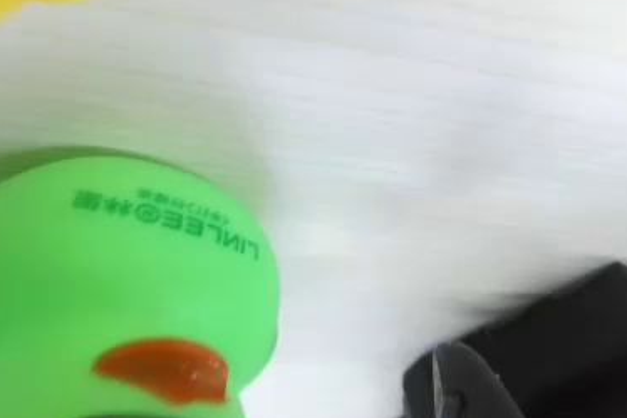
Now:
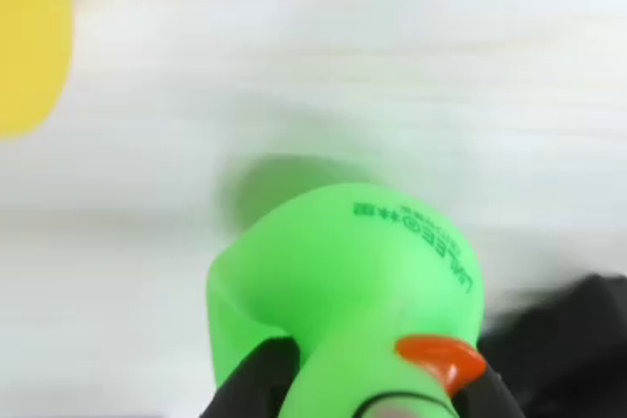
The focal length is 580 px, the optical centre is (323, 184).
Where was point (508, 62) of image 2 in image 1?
[587, 13]
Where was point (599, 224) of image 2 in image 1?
[624, 204]
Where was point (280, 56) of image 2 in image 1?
out of view
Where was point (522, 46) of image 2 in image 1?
out of view
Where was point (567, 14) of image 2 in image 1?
out of view
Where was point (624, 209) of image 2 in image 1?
out of view
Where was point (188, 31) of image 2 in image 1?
out of view
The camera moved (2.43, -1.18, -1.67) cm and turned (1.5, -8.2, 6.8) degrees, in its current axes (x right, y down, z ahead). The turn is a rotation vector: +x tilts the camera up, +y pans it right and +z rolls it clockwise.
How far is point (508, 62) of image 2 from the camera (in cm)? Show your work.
Same point in image 1: (587, 13)
Lens distortion: small
Without the rotation = (587, 13) rotated by (-1.5, 8.2, -6.8) degrees = (668, -20)
Shift in x = 668 - 508 = 160 px
Pixels from centre = 668 - 323 = 345 px
Depth = (focal length * move right - pixels from centre * move ahead) / shift = (580 * 2.43 - 345 * (-1.67)) / 160 = (1409.4 - (-576.15)) / 160 = 1985.55 / 160 = 12.4 cm
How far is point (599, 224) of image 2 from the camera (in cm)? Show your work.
Same point in image 1: (624, 204)
Lens distortion: small
Without the rotation = (624, 204) rotated by (-1.5, 8.2, -6.8) degrees = (740, 177)
Shift in x = 740 - 599 = 141 px
Pixels from centre = 740 - 323 = 417 px
Depth = (focal length * move right - pixels from centre * move ahead) / shift = (580 * 2.43 - 417 * (-1.67)) / 141 = (1409.4 - (-696.39)) / 141 = 2105.79 / 141 = 14.9 cm
